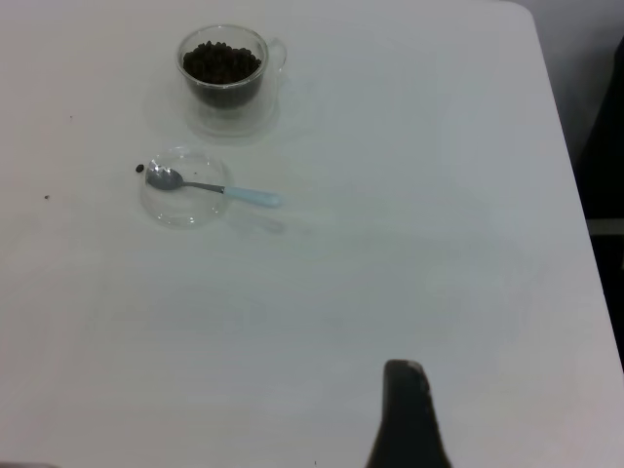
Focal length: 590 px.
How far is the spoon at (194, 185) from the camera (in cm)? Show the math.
Physical size ≈ 12.9 cm
Endpoints: (146, 174), (278, 206)
Size in the image = sqrt((278 - 146)^2 + (206 - 174)^2) = 136 px
Distance from the camera = focal length * physical size / size in the image = 590 * 12.9 / 136 = 56.0 cm
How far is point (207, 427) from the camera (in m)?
0.45
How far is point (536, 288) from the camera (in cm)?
52.7
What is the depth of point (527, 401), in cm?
47.3
